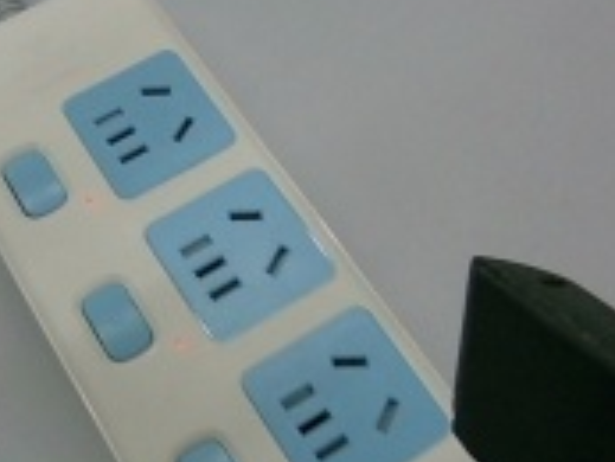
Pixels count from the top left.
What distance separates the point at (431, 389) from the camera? Approx. 7.0 inches.
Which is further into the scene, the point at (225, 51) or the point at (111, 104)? The point at (225, 51).
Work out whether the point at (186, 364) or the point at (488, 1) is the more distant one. The point at (488, 1).
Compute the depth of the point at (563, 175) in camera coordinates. Approx. 9.6 inches.
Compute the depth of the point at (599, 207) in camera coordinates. Approx. 9.5 inches.
